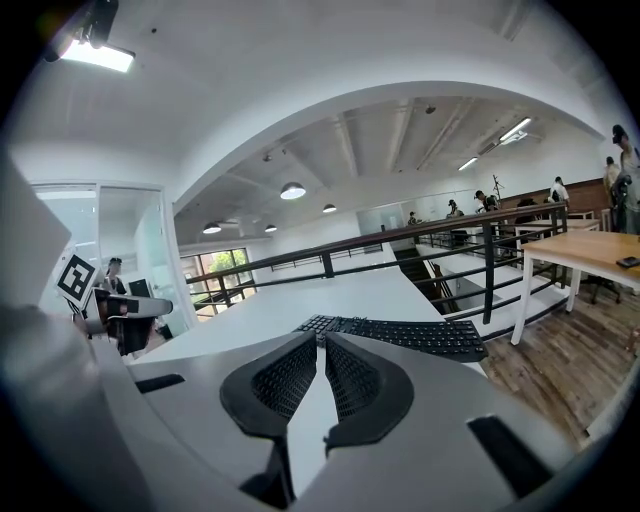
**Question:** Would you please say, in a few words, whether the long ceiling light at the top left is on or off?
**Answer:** It is on.

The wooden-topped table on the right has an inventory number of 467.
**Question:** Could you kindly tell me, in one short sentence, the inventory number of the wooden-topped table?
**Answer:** The wooden-topped table's inventory number is 467.

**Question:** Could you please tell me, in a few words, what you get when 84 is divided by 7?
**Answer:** It is 12.

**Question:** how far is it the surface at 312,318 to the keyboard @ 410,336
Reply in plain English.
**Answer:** Best guess: 0.30 m.

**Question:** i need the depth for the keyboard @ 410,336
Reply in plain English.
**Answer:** Estimated at 0.27 m.

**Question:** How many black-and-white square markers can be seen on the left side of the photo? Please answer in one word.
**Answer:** One

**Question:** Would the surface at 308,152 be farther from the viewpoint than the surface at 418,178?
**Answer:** nope

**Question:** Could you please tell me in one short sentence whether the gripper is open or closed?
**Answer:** The gripper is slightly open, with a narrow gap between its fingers.

